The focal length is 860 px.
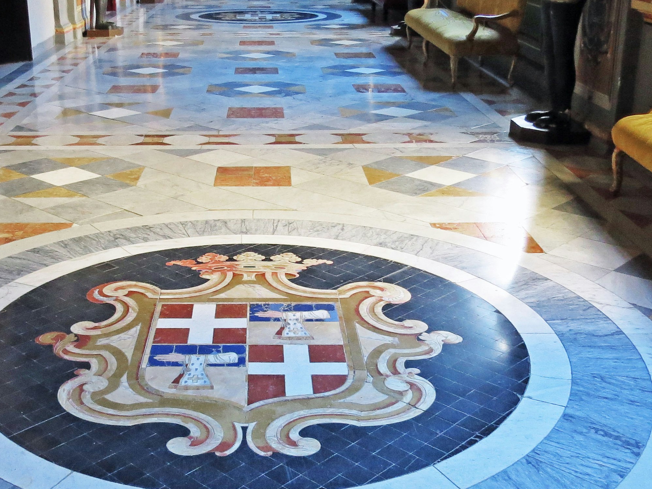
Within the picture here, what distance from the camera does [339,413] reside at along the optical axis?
2536 millimetres

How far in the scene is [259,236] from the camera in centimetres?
395

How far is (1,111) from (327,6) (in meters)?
9.27

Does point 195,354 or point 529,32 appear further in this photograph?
point 529,32

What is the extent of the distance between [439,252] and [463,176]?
1289 millimetres

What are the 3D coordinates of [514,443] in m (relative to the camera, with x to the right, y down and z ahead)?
(0.52, 0.55, 2.46)

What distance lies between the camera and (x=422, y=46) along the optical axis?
10.0 metres

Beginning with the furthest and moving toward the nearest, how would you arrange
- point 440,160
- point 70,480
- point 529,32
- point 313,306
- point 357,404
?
point 529,32 > point 440,160 > point 313,306 > point 357,404 > point 70,480

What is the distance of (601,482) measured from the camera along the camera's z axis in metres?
2.31

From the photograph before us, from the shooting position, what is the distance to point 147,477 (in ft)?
7.27

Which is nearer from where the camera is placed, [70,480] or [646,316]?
[70,480]

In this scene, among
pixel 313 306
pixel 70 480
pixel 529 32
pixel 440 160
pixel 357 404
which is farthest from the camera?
pixel 529 32

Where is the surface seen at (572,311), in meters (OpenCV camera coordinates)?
(0.91, 0.25, 3.33)

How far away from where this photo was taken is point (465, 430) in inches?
98.6

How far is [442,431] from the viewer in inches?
98.2

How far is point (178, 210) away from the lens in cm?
428

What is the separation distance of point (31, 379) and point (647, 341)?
2105 millimetres

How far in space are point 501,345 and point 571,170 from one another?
2.48 m

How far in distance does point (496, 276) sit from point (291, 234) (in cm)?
94

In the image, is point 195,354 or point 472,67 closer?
point 195,354

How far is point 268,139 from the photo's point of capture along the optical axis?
227 inches

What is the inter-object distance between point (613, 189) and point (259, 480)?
3.18 meters

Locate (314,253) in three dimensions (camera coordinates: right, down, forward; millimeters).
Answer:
(-55, 40, 3758)
